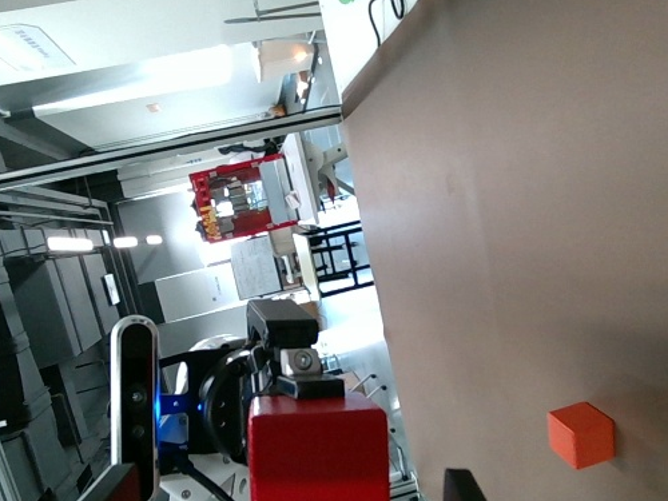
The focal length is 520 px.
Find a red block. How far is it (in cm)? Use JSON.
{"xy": [317, 450], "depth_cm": 18.3}
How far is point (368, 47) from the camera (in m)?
1.094
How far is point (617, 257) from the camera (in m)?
0.492
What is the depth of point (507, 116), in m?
0.626
